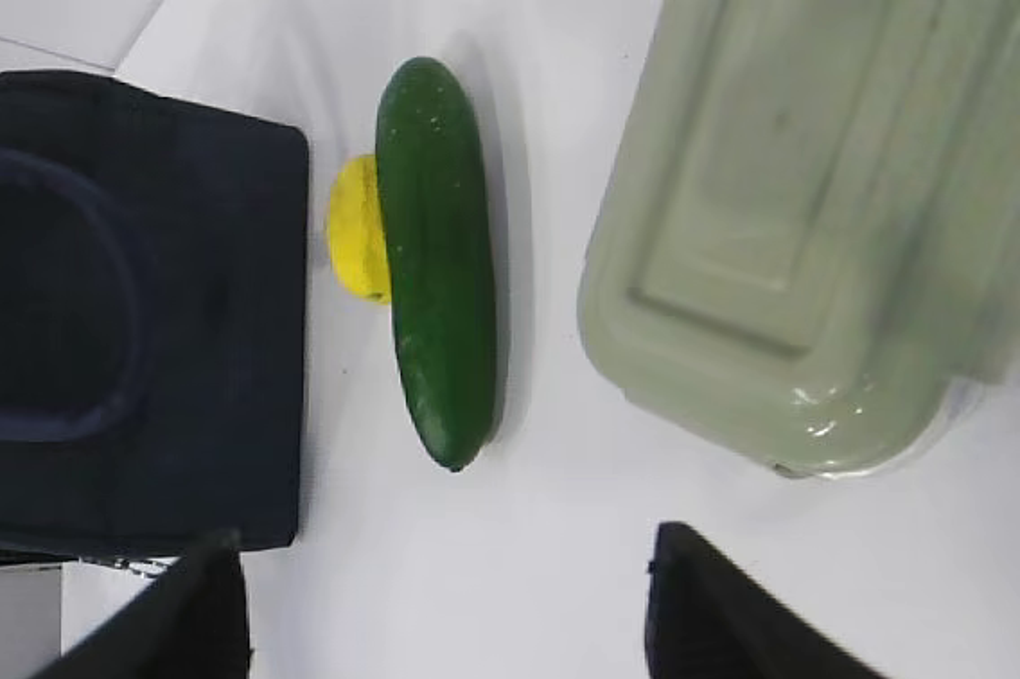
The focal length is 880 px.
If this photo were flipped left-to-right, on which side would the bag at column 88, row 277 appear, left or right?
=> right
If you guide a person facing the camera toward the lemon by clock directions, with 12 straight ahead, is it closer to 3 o'clock or 9 o'clock?
=> 3 o'clock
